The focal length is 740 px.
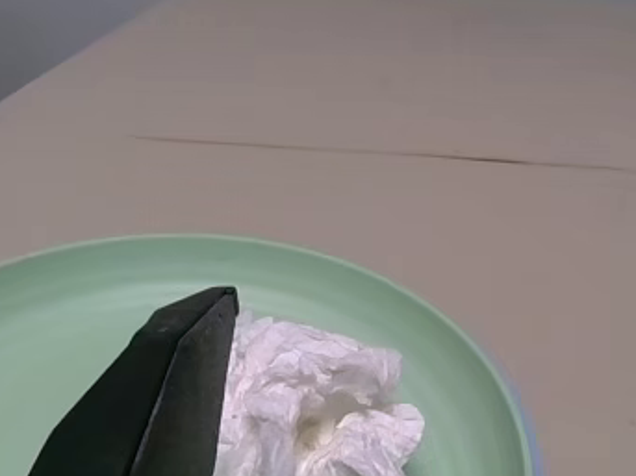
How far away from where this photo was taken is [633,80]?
23.32 inches

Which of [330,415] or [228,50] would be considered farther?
[228,50]

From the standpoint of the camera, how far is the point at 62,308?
0.257 meters

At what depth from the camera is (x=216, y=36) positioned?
2.223 ft

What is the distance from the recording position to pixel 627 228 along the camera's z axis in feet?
1.171

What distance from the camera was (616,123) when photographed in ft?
1.631

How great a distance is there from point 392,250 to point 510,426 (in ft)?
0.474

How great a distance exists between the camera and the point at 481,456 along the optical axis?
0.632 ft

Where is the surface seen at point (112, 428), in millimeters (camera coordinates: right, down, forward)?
(-23, 22, 85)

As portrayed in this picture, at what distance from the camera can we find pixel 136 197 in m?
0.375

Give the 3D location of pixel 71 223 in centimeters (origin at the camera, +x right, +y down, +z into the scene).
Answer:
(-11.4, -0.7, 34.9)

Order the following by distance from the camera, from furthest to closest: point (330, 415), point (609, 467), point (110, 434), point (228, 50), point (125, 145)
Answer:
point (228, 50) > point (125, 145) > point (609, 467) > point (330, 415) > point (110, 434)

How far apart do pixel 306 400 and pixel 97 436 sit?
0.093 m

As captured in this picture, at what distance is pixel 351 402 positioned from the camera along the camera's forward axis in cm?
17.7

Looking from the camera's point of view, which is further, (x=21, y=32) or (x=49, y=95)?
(x=21, y=32)

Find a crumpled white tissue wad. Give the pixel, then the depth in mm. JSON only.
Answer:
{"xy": [308, 430], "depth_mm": 169}

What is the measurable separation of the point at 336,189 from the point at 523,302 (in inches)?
5.09

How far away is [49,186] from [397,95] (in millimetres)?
262
